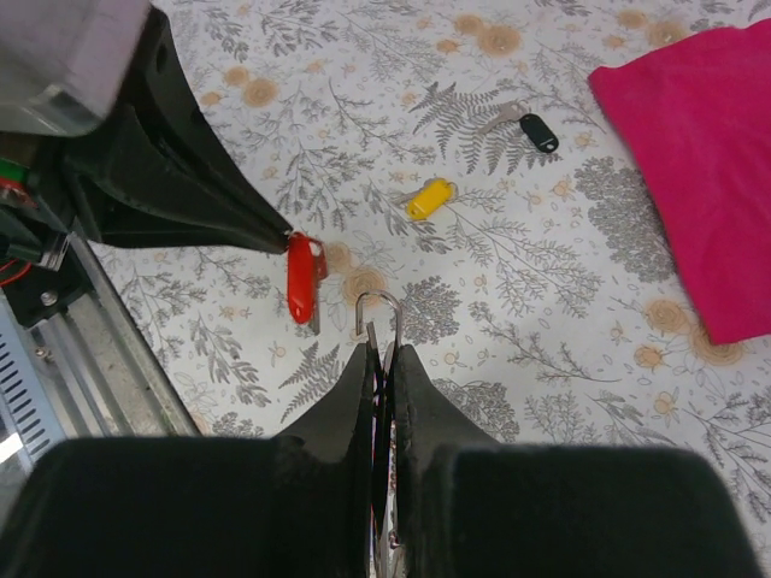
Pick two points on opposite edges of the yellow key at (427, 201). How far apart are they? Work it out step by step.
Real size ≈ 4.8 cm
Opposite edges: (412, 217), (447, 182)
Size in the image = √((447 − 412)² + (217 − 182)²) = 49 px
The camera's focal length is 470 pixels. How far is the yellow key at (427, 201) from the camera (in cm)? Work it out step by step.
Depth = focal length × real size ÷ size in the image = 470 × 4.8 ÷ 49 = 46.0 cm
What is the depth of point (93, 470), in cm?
3.3
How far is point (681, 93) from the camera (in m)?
0.422
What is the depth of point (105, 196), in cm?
16.3
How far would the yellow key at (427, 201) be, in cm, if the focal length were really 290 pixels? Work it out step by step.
Depth = focal length × real size ÷ size in the image = 290 × 4.8 ÷ 49 = 28.4 cm
